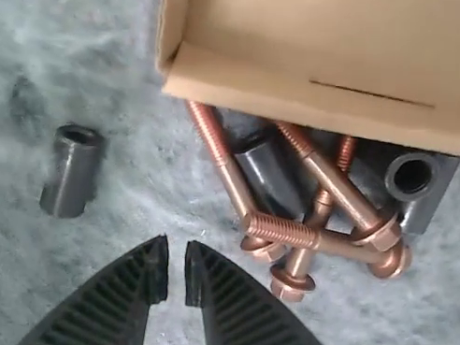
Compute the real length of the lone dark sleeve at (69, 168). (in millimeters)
I'd guess 40 millimeters.
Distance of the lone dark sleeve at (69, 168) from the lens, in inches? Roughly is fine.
It's roughly 7 inches from the lens.
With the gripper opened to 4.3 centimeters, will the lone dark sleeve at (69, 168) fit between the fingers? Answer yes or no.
Yes
